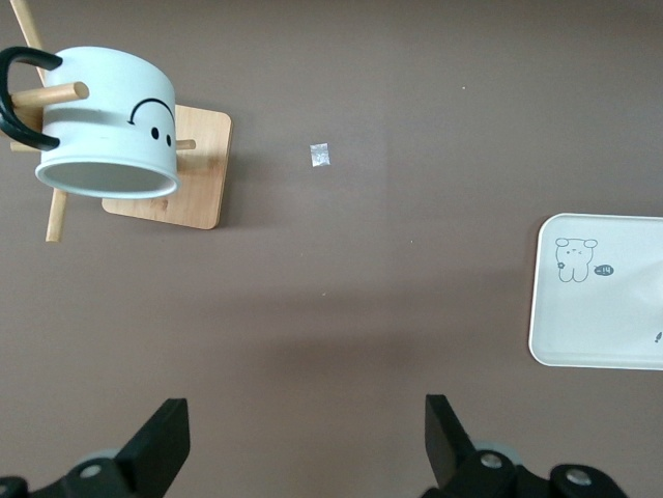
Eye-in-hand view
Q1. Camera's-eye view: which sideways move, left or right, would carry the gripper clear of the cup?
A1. right

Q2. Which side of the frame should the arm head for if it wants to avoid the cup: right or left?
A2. right

